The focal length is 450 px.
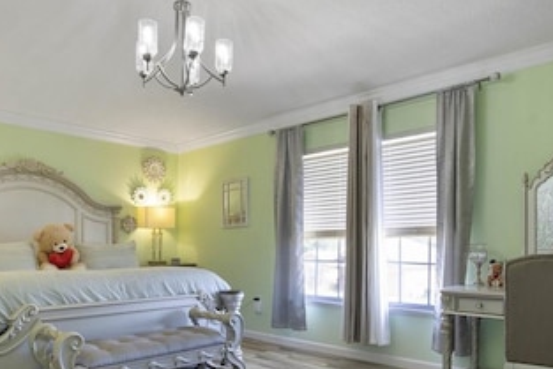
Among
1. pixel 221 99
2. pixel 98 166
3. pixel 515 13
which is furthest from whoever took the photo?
pixel 98 166

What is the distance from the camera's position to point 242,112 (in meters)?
4.95

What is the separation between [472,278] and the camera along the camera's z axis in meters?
3.45

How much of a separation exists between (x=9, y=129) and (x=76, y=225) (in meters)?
1.19

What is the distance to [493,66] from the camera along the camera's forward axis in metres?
3.63

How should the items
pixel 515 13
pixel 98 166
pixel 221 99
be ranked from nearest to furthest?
pixel 515 13 < pixel 221 99 < pixel 98 166

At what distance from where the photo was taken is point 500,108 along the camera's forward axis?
3.58 meters

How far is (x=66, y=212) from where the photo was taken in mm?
5091

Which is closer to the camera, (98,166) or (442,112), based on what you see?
(442,112)

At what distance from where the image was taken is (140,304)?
3244mm

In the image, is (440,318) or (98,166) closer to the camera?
(440,318)

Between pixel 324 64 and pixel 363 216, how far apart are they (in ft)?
4.33

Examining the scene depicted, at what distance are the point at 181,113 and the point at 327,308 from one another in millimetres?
2624

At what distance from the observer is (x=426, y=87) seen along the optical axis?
3.94 metres

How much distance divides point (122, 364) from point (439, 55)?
316 cm

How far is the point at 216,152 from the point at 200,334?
10.1 ft

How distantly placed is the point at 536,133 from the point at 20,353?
12.6ft

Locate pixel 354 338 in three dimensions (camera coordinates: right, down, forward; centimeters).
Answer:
(71, 143, 391)

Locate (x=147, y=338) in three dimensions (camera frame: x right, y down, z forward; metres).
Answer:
(-0.89, 1.07, 2.92)

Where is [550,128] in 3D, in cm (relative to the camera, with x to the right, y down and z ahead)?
(197, -37, 334)

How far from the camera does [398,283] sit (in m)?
3.95

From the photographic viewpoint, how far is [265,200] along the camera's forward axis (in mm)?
5097

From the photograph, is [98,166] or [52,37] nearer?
[52,37]
